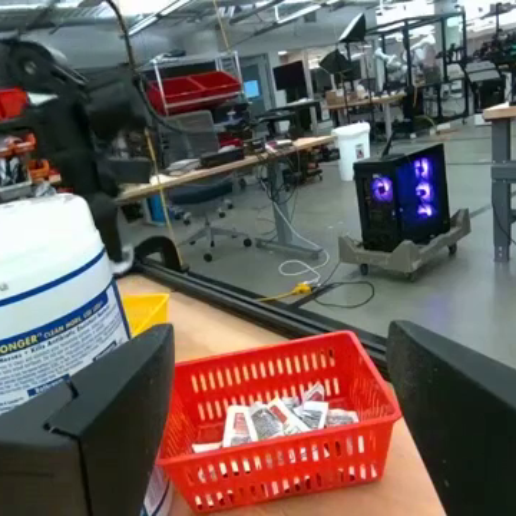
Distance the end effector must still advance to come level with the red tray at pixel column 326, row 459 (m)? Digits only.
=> 0.125
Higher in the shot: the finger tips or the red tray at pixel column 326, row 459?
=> The finger tips.
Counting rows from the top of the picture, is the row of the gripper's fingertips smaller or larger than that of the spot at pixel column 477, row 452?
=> Smaller.
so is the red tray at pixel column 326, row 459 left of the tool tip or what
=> No.
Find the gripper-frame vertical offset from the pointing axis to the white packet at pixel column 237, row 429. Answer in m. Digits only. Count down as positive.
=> 0.174
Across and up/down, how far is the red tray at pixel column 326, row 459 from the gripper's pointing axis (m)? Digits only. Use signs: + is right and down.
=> [0.046, 0.156]
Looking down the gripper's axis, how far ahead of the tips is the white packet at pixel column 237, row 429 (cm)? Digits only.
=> 17.2
